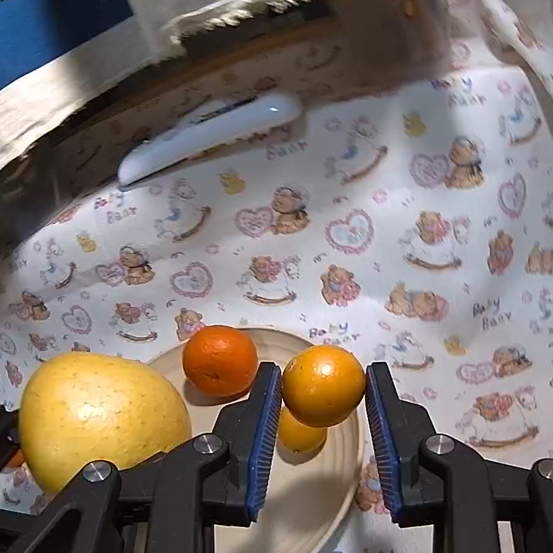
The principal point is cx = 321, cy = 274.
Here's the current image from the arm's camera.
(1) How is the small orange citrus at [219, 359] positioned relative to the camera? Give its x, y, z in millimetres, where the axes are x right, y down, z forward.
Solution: [-64, 51, 220]
